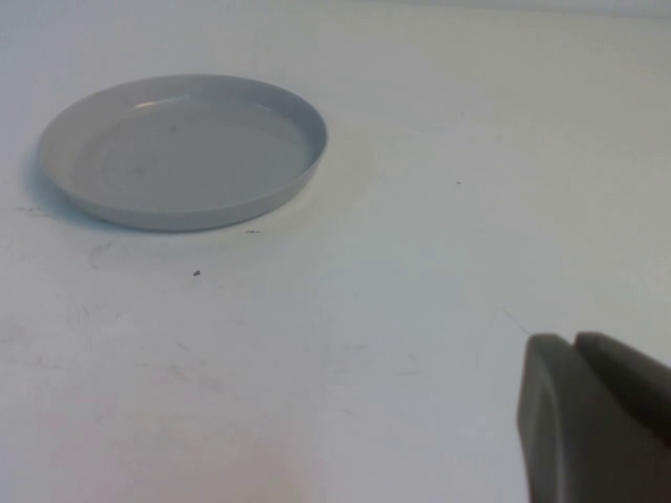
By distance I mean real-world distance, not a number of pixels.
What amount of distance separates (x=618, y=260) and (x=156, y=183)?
0.842 ft

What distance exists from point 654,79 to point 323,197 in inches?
12.27

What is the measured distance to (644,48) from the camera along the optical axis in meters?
0.547

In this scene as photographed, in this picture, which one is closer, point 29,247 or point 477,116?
point 29,247

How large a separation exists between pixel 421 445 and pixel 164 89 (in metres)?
0.302

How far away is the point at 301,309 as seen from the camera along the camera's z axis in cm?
29.7

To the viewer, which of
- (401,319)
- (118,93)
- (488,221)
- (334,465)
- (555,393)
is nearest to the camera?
(555,393)

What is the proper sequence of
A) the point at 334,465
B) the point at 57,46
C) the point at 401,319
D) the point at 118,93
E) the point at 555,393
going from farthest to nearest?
the point at 57,46 → the point at 118,93 → the point at 401,319 → the point at 334,465 → the point at 555,393

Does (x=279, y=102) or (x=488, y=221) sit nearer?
(x=488, y=221)

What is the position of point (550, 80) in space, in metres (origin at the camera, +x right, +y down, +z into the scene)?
(0.174, -0.138, 0.493)

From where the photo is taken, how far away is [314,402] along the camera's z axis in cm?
25.7

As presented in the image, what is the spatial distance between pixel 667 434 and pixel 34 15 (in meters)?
0.614

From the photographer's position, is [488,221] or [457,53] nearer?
[488,221]

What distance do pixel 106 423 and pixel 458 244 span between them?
0.640ft

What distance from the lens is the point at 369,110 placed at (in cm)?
44.8

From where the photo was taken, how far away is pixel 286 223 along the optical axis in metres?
0.346

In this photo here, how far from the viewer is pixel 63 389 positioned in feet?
0.845

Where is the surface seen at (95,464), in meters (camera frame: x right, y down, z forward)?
(-0.084, 0.075, 0.233)

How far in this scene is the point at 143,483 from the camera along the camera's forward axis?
228 millimetres

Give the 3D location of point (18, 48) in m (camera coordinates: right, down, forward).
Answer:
(-0.246, -0.168, 0.507)

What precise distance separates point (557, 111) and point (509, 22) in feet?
0.548

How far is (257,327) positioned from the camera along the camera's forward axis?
0.943 ft

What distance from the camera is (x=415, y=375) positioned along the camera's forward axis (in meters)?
0.270
